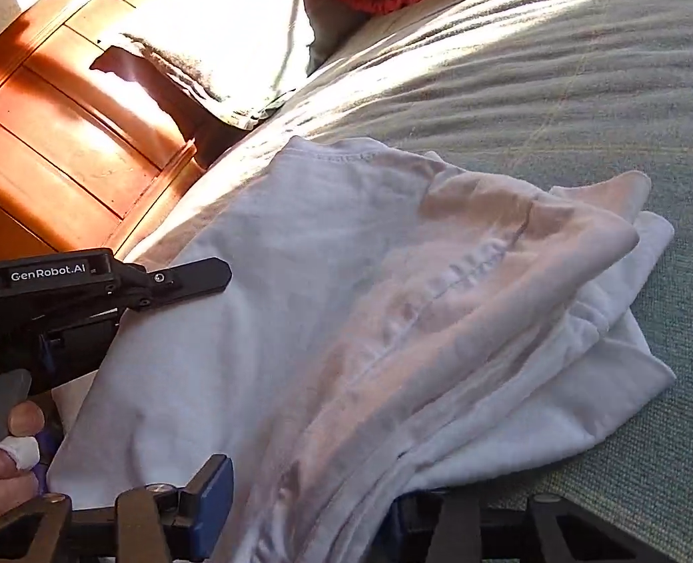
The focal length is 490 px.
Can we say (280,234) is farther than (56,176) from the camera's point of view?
No

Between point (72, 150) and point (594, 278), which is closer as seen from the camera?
point (594, 278)

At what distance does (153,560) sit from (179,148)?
3.215ft

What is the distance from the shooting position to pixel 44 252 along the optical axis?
81.0 cm

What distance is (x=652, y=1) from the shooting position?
28.7cm

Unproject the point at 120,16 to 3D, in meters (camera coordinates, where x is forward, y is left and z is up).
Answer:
(0.872, 0.457, 0.587)

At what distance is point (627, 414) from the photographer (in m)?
0.127

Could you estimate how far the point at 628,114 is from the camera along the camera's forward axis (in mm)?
228

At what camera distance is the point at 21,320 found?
17.9 centimetres

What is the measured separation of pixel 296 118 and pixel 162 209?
0.384 m

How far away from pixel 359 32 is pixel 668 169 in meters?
0.861

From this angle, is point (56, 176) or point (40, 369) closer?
point (40, 369)

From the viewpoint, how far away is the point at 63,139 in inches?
32.51

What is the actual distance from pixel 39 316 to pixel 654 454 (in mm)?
236

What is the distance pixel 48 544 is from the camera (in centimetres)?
5.9

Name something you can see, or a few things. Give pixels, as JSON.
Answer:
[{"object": "white cotton T-shirt", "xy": [384, 322]}]

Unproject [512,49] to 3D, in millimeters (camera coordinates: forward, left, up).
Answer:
(376, -143, 201)

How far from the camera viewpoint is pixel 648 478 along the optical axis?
4.55 inches
